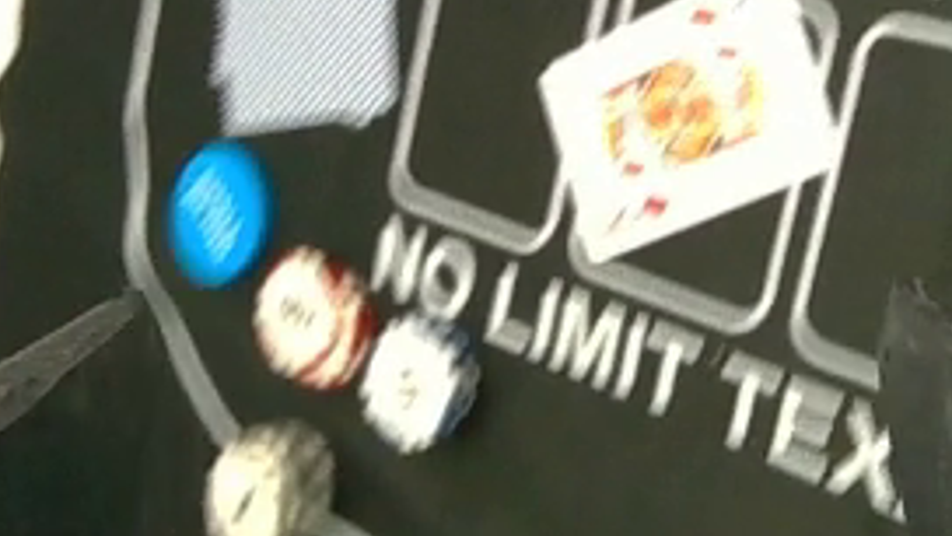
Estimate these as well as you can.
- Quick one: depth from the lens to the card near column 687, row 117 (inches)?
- Around 15.9 inches.
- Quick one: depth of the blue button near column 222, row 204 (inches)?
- Around 20.5 inches.
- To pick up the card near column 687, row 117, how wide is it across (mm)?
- About 63 millimeters across.
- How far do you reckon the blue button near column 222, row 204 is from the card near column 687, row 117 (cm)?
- They're about 20.5 centimeters apart.
